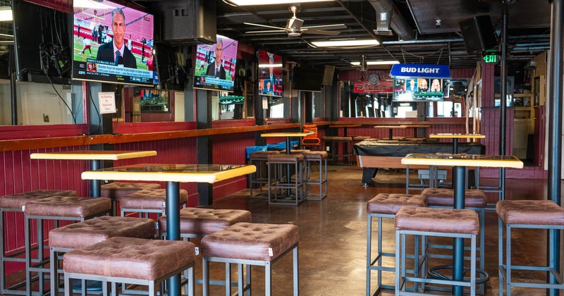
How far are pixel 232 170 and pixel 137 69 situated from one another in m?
3.34

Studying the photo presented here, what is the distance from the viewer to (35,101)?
5.21 meters

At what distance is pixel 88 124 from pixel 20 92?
3.03ft

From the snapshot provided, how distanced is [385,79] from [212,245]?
14.3m

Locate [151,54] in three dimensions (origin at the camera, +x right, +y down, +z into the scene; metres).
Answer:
(-1.58, -1.14, 6.44)

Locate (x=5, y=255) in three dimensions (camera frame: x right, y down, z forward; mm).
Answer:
(-2504, 975, 4801)

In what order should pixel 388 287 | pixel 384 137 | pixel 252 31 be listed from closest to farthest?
1. pixel 388 287
2. pixel 252 31
3. pixel 384 137

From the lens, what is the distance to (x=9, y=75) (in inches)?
193

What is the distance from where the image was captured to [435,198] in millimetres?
4527

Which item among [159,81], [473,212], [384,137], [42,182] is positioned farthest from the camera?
[384,137]

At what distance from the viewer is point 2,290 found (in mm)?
4301

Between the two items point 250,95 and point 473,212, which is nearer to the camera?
point 473,212

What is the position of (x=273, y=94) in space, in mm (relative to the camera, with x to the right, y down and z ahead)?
(-171, -1122, 11156)

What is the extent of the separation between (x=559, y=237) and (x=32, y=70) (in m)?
4.71

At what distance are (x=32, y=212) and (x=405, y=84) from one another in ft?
43.6

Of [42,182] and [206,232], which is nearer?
[206,232]

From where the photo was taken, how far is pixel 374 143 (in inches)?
429

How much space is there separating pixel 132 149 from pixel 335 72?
10721 mm

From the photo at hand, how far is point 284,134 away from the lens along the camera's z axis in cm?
890

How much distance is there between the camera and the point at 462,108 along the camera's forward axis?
52.8 ft

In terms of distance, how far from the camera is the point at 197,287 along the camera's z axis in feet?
14.7

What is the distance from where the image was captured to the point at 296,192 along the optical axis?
838 centimetres
